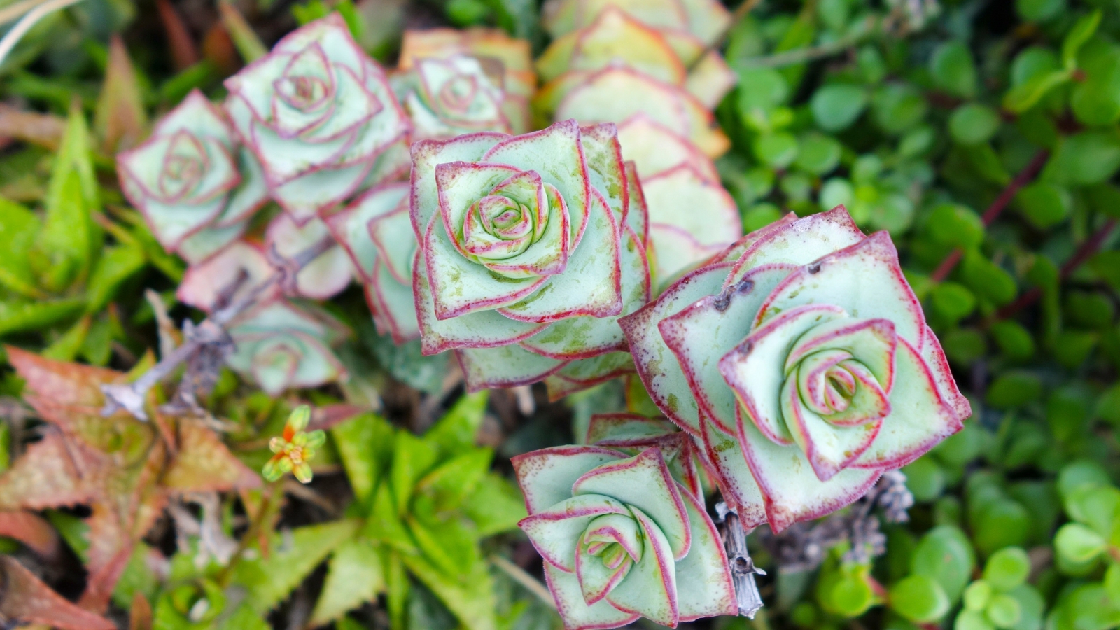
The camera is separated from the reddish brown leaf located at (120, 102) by 0.191 m.
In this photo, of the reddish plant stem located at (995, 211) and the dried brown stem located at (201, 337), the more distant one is the reddish plant stem.
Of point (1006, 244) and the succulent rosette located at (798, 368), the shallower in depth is the succulent rosette located at (798, 368).
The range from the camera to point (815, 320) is 0.102 m.
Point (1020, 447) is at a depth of 0.185 m.
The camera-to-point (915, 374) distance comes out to 0.103 m.
